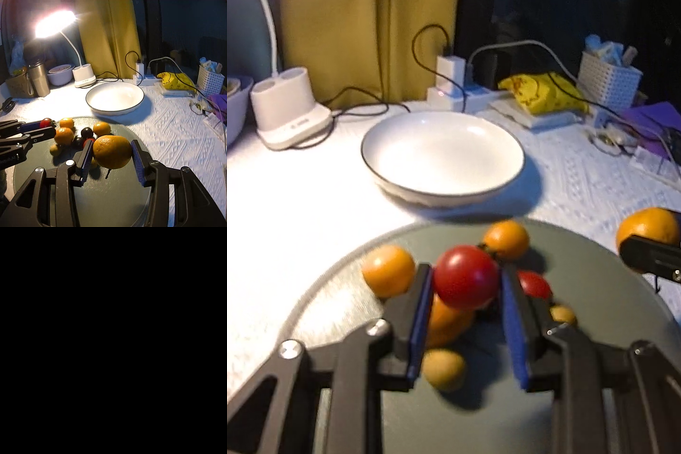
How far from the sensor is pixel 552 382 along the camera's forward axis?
0.228ft

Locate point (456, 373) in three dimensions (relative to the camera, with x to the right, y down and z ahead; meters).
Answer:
(0.001, 0.081, 0.147)

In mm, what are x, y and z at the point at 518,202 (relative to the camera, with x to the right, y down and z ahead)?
(67, -25, 293)

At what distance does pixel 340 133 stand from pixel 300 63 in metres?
0.14

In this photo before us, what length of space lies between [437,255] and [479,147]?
6.82 inches

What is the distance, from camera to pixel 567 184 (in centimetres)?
32.3

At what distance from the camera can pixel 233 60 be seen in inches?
10.97

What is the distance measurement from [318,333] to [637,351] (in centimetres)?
18.2

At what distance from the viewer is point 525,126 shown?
0.42 m

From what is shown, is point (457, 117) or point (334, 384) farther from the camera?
point (457, 117)

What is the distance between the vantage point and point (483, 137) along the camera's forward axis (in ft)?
1.17

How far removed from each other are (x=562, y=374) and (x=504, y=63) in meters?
0.47

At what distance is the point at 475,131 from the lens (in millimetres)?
362

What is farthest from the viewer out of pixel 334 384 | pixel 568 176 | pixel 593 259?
pixel 568 176

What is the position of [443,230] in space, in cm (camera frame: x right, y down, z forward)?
(-1.0, 0.3, 25.3)

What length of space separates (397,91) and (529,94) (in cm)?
21.5

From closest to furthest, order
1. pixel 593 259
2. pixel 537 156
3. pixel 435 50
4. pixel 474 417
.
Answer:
pixel 474 417 < pixel 593 259 < pixel 537 156 < pixel 435 50

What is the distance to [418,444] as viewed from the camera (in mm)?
131

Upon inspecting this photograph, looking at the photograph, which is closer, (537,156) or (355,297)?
(355,297)

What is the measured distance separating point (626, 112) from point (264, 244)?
0.57 m

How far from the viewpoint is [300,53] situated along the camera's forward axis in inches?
12.77

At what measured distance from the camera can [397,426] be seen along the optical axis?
0.451ft

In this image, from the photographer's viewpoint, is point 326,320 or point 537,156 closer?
point 326,320
